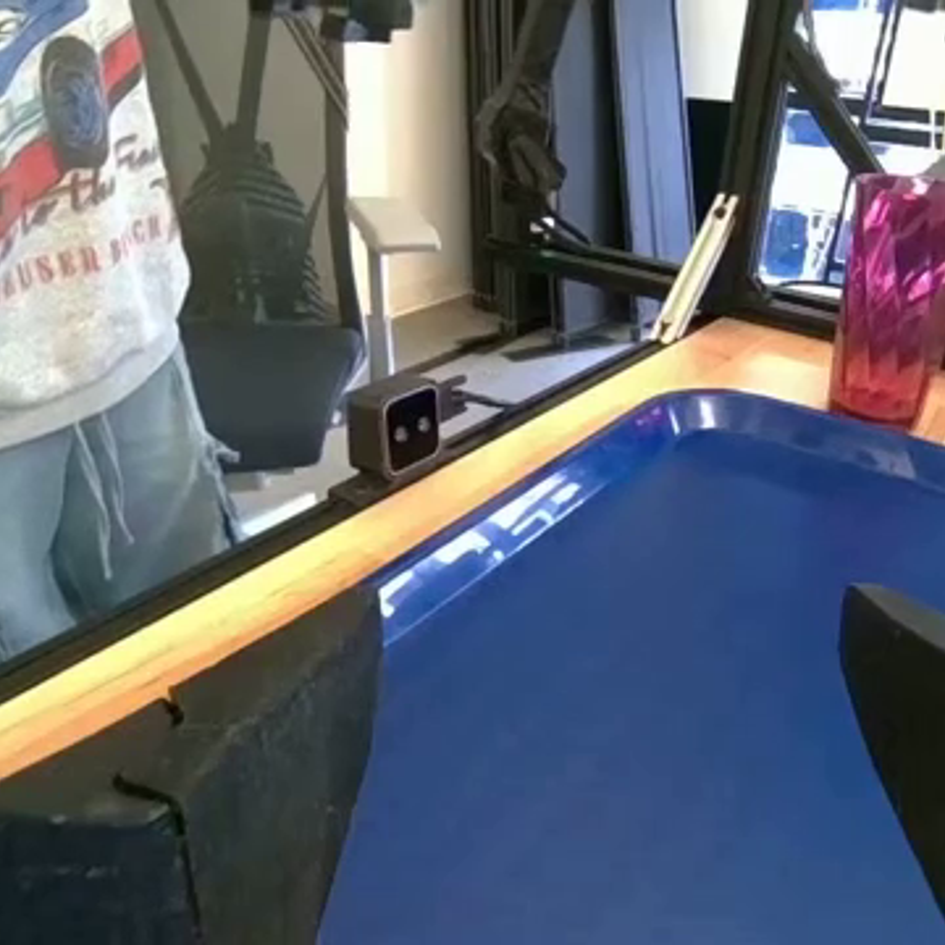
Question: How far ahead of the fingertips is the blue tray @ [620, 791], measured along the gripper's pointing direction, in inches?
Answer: Still 5.8 inches.

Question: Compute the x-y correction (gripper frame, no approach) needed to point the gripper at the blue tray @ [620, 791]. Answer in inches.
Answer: Move the gripper 0.7 inches to the right and 6.1 inches down.

